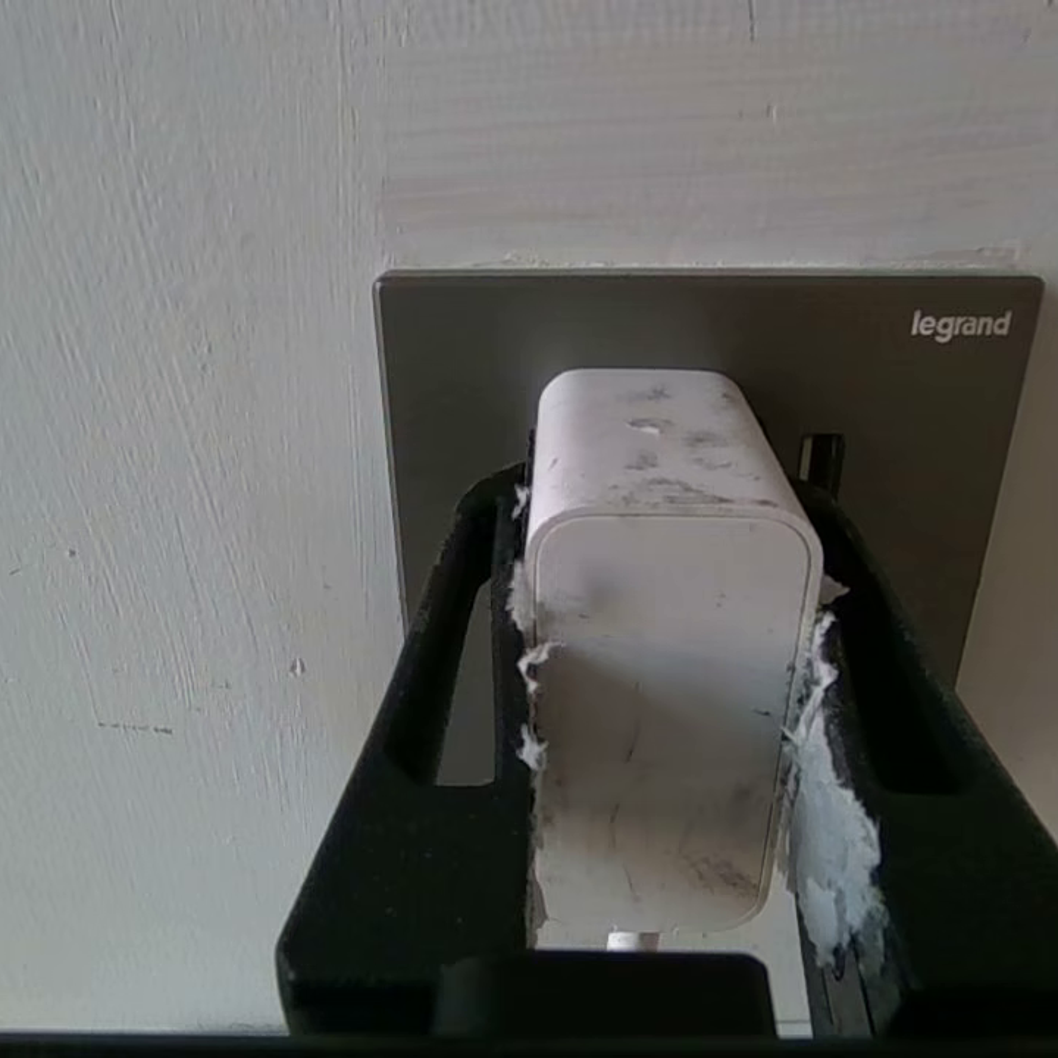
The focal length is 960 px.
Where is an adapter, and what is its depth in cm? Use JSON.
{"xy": [669, 647], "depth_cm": 9.8}
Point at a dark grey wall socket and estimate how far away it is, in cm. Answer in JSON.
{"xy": [445, 382], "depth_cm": 12.9}
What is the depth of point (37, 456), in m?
0.142
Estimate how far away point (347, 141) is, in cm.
12.3
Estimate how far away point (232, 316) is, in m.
0.133
